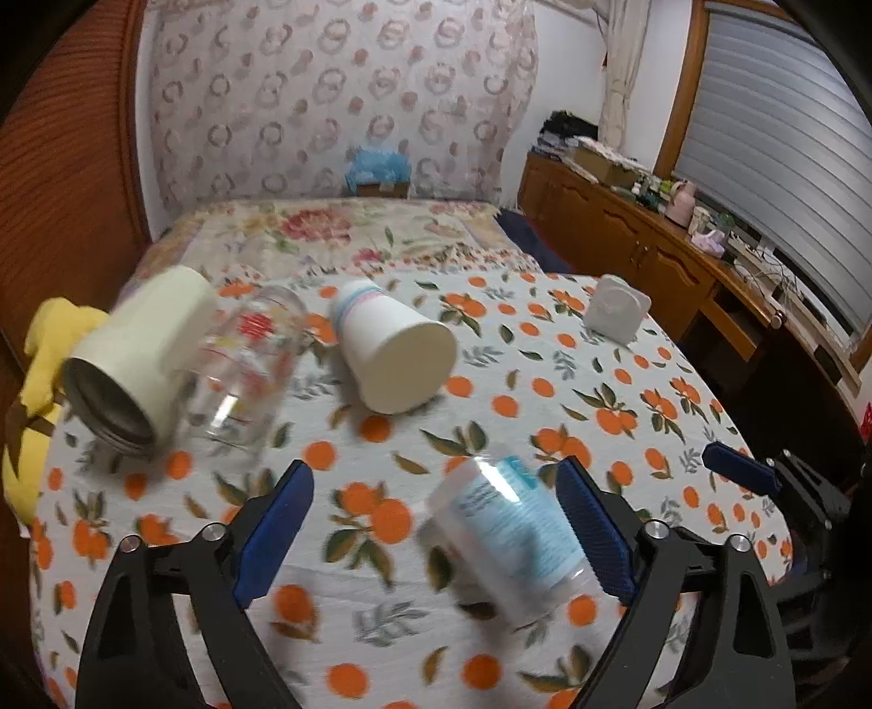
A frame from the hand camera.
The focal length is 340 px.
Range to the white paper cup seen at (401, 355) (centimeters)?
That's 19.7cm.

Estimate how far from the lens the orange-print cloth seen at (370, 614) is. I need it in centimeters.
The orange-print cloth seen at (370, 614) sits about 13.7cm away.

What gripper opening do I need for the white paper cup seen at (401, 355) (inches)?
It measures about 2.3in.

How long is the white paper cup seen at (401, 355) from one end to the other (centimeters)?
around 9.0cm

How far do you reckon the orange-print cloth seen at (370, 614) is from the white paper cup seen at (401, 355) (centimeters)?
I'd say 14.7cm.

